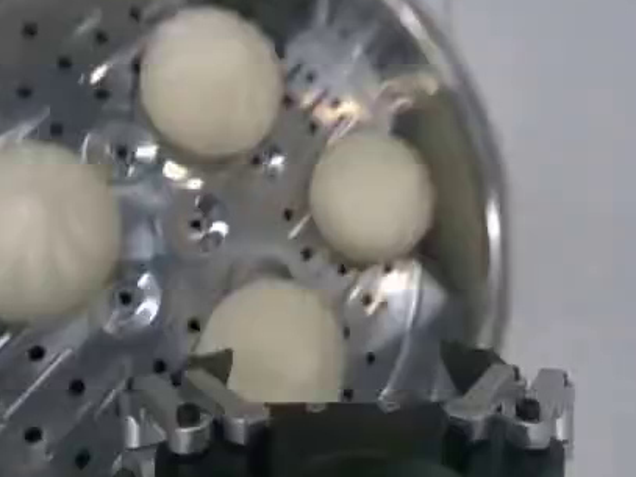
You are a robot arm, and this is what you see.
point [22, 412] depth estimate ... 21.2 centimetres
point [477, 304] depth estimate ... 26.1 centimetres
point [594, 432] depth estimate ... 41.4 centimetres
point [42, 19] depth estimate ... 25.1 centimetres
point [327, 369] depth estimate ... 23.2 centimetres
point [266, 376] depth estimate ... 21.9 centimetres
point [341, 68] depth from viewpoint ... 31.4 centimetres
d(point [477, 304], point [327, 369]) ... 8.7 centimetres
